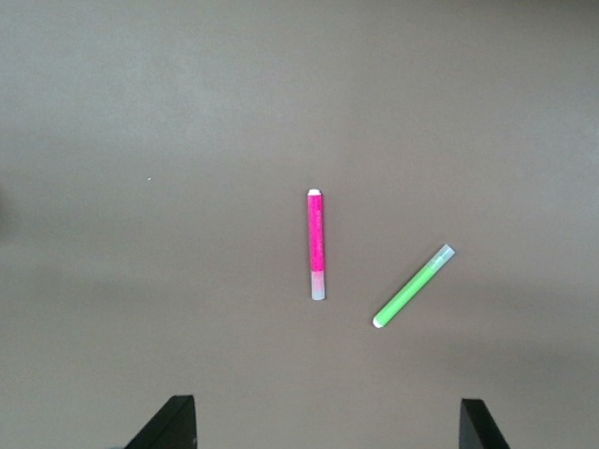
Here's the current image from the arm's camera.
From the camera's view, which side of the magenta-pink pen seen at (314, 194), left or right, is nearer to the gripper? Right
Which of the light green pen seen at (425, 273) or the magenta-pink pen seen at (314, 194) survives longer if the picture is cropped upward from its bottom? The magenta-pink pen
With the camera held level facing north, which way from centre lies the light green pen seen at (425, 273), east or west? East
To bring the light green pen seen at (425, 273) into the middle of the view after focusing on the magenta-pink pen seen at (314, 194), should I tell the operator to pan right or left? Right
